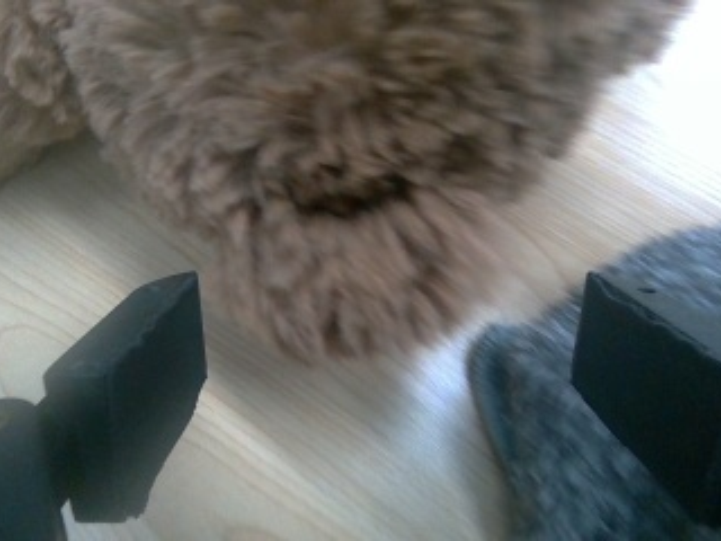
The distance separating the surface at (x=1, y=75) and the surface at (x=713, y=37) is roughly 0.27m.
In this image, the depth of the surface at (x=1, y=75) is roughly 0.14m.
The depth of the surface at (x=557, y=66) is 0.09m.
